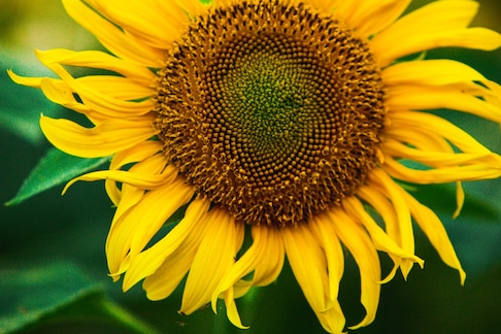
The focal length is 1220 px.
Measured from the camera, the yellow petal at x=434, y=31 is 53.9cm away.
The flower disc at x=271, y=110 and the yellow petal at x=434, y=31 are 8.1cm apart.
The camera depth at the flower disc is 52.9cm.
